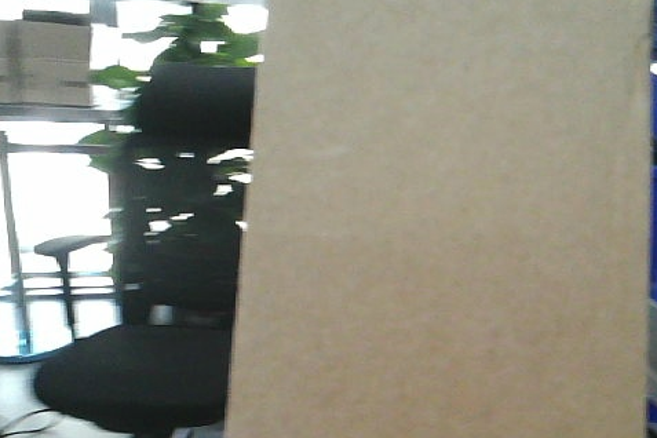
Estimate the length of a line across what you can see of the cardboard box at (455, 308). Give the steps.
Actual span ≈ 4.9 cm
Endpoints: (238, 304), (646, 312)
Apparent span = √((646 - 238)² + (312 - 304)²) = 408 px
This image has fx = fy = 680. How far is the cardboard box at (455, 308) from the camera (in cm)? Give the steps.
Depth = focal length · actual span / apparent span = 680 · 4.9 / 408 = 8.2 cm
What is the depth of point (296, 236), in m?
0.082
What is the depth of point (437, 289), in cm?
8.4
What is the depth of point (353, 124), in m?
0.084
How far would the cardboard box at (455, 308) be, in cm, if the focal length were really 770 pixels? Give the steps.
Depth = focal length · actual span / apparent span = 770 · 4.9 / 408 = 9.2 cm
